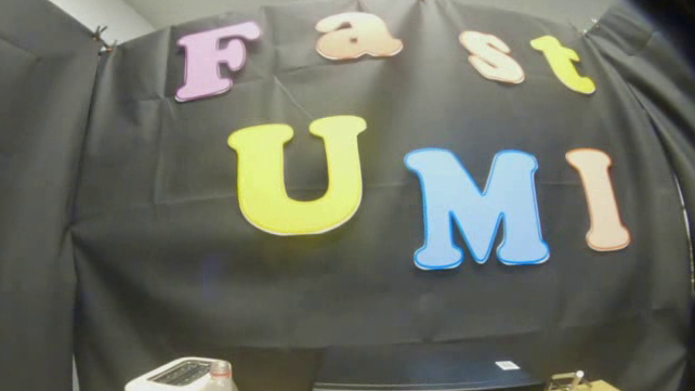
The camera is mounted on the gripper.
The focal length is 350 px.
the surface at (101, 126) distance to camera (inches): 36
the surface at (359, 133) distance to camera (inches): 35
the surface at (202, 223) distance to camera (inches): 32
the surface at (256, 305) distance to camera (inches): 30
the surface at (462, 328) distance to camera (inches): 29
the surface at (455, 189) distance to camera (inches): 33
